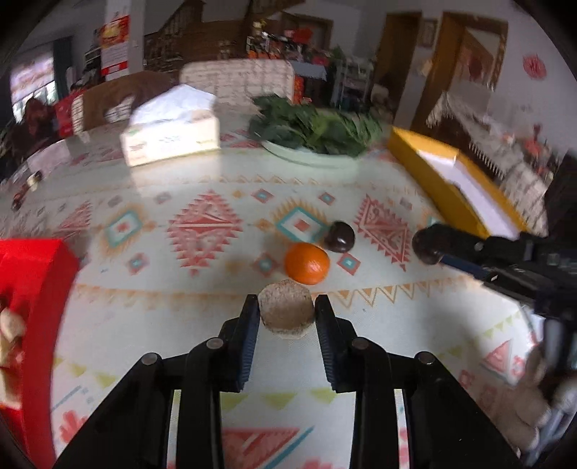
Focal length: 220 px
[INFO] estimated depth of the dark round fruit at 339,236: 18cm
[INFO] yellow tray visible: yes
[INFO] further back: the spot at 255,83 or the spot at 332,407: the spot at 255,83
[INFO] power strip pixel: not in this picture
